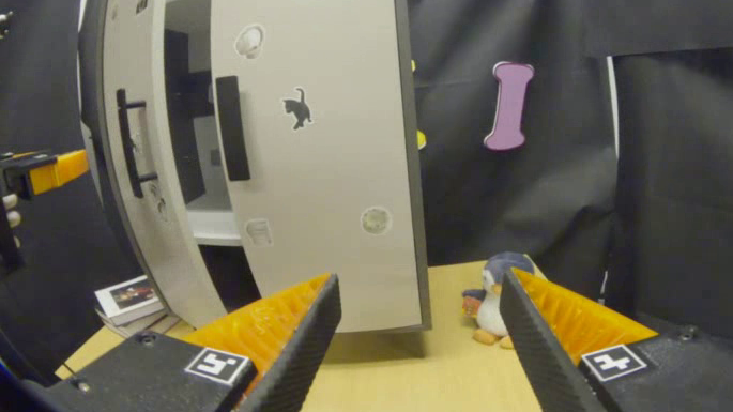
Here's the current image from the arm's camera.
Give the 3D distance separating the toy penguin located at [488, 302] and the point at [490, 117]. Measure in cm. Looks like 62.0 cm.
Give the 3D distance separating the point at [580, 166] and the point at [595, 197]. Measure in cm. Looks like 13.9 cm.
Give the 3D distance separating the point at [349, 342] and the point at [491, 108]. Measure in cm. Looks like 82.3 cm.
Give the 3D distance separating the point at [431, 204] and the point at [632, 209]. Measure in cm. Looks like 63.5 cm.
